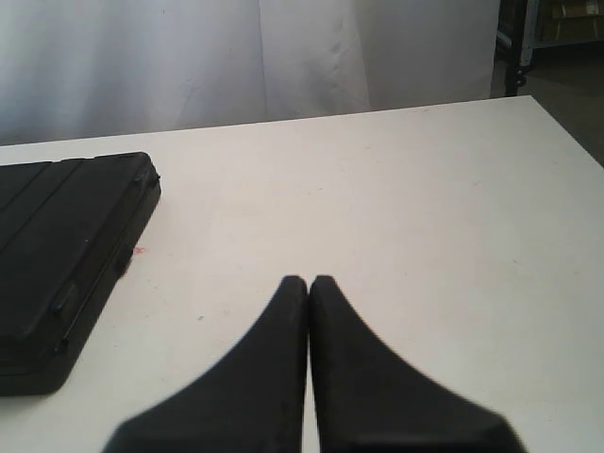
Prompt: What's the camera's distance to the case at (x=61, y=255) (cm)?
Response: around 37 cm

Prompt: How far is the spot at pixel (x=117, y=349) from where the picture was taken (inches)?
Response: around 14 in

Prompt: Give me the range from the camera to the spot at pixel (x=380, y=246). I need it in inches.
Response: around 16 in

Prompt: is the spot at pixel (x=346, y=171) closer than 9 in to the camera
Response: no

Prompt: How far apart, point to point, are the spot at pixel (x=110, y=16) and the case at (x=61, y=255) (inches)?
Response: around 22 in

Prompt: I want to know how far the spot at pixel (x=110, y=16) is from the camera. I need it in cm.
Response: around 78 cm

